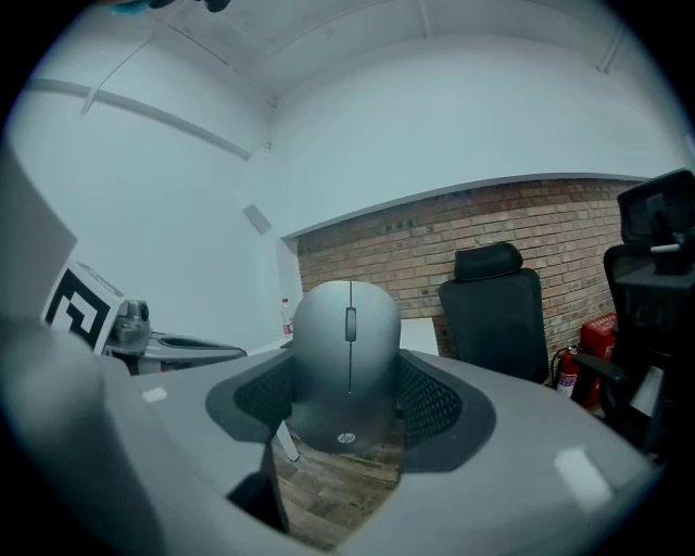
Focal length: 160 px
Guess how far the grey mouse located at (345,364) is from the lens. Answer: approx. 0.079 m
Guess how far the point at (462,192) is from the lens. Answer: approx. 0.767 m
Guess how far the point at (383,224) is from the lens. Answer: approx. 0.974 m
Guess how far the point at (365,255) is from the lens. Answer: approx. 1.029 m
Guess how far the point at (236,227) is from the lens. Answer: approx. 0.969 m
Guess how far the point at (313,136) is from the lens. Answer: approx. 1.027 m
